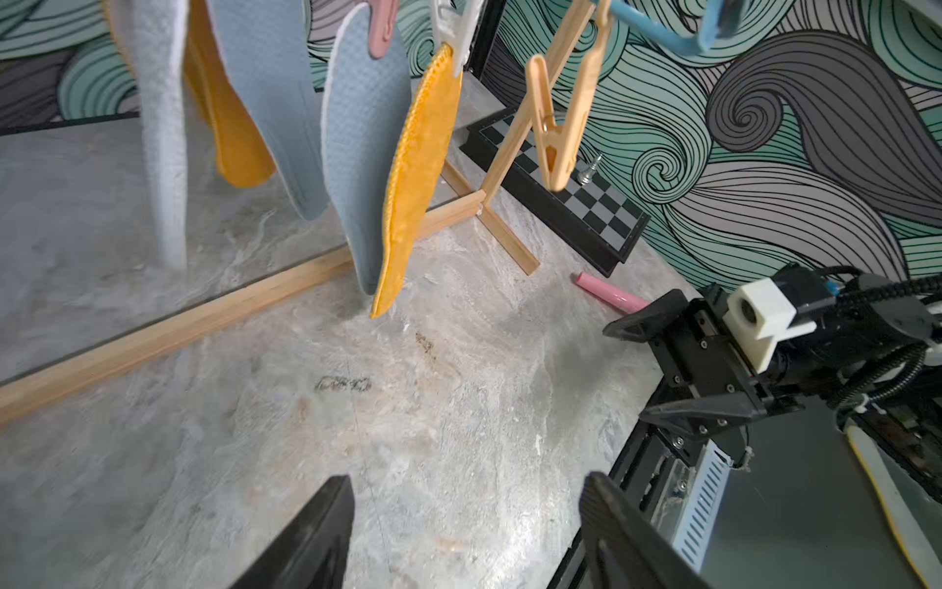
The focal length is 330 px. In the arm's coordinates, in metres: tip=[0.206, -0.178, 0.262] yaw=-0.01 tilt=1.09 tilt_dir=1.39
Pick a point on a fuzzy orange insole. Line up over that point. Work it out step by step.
Fuzzy orange insole: pixel (423, 140)
Going straight down, the gripper lands at: (378, 521)
Gap right in the picture: about -0.020 m (as if seen from straight overhead; perspective puts the point's pixel right of the landing spot)
Gap up in the picture: about 0.205 m
Picture right, in the arm's axes = (cos(yaw), sin(yaw)) = (cos(-0.01), sin(-0.01)) = (1.000, -0.010)
Picture up, in the arm's axes = (-sin(yaw), cos(yaw)) = (0.010, 1.000)
Move = gap right * picture right + gap up * picture up = -0.020 * (1.000, -0.010) + 0.205 * (0.010, 1.000) = (-0.018, 0.205) m
New position = tip + move = (0.206, -0.178) + (-0.018, 0.205) = (0.188, 0.027) m
Length of the move = sqrt((-0.018)^2 + 0.205^2) = 0.206 m
Lined up before moving (within 0.02 m)? 0.206 >= 0.02, so no
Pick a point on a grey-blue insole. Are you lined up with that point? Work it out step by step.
Grey-blue insole: pixel (368, 91)
Going straight down, the gripper lands at: (378, 521)
Gap right in the picture: about -0.060 m
Gap up in the picture: about 0.211 m
Picture right, in the arm's axes = (cos(yaw), sin(yaw)) = (cos(-0.01), sin(-0.01)) = (1.000, -0.010)
Picture up, in the arm's axes = (-sin(yaw), cos(yaw)) = (0.010, 1.000)
Move = gap right * picture right + gap up * picture up = -0.060 * (1.000, -0.010) + 0.211 * (0.010, 1.000) = (-0.058, 0.212) m
New position = tip + move = (0.206, -0.178) + (-0.058, 0.212) = (0.148, 0.034) m
Length of the move = sqrt((-0.058)^2 + 0.212^2) = 0.220 m
Lined up (within 0.02 m)? 0.220 >= 0.02, so no
